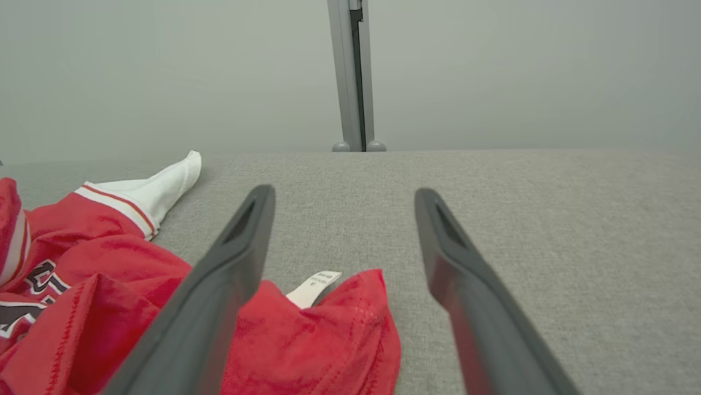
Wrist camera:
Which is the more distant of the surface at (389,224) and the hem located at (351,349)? The surface at (389,224)
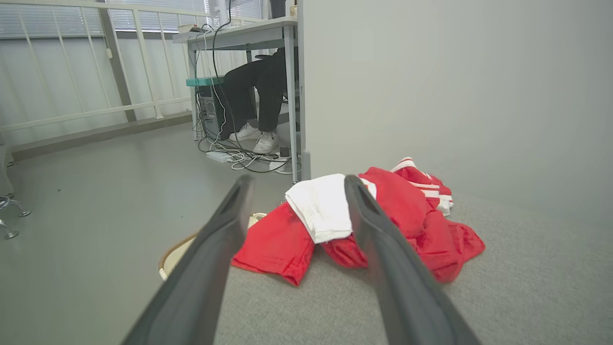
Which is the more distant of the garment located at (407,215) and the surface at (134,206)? The surface at (134,206)
